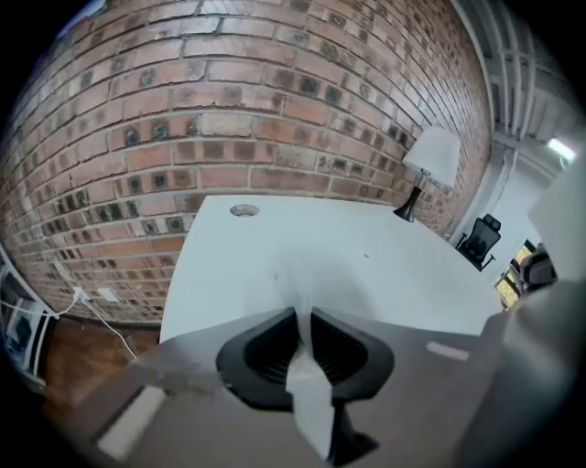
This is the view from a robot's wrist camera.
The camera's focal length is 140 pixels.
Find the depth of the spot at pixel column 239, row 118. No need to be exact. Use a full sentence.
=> The camera is separated from the spot at pixel column 239, row 118 by 0.23 m.
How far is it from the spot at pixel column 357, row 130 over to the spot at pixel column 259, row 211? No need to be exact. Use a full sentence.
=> Measured in 3D, the distance from the spot at pixel column 357, row 130 to the spot at pixel column 259, row 211 is 0.37 m.
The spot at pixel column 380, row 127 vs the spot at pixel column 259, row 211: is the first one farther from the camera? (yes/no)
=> yes
